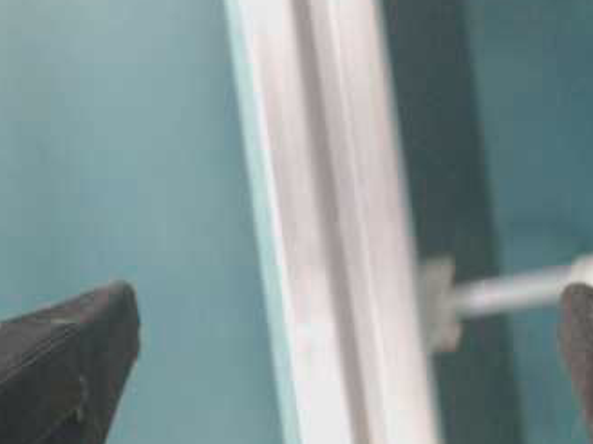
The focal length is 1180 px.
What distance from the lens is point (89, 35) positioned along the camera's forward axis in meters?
0.30

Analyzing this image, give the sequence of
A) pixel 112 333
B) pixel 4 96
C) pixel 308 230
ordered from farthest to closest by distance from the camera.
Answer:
pixel 4 96 > pixel 308 230 > pixel 112 333

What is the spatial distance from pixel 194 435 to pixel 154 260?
0.152ft

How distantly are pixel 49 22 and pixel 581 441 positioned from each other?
0.17 m

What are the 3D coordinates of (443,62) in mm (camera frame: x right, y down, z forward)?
(37, -40, 296)

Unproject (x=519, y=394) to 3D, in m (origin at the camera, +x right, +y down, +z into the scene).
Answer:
(0.056, 0.044, 0.295)

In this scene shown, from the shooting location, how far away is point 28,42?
1.007 feet

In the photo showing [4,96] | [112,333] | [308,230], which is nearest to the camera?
[112,333]

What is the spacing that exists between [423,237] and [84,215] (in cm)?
8.8

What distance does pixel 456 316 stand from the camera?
0.969 ft

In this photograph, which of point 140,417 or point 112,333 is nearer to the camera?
point 112,333

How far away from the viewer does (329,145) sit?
251mm

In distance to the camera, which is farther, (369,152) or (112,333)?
(369,152)

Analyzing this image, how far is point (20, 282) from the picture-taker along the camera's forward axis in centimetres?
30.6

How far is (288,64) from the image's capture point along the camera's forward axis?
251mm

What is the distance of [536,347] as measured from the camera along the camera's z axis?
294 mm

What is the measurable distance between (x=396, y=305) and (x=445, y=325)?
47 millimetres

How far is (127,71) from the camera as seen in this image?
0.30 meters

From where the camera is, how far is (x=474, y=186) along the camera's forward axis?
296 millimetres

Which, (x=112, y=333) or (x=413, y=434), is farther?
(x=413, y=434)

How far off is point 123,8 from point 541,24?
106 mm

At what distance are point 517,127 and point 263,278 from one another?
75 millimetres

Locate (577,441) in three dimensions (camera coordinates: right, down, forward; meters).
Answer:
(0.071, 0.055, 0.293)
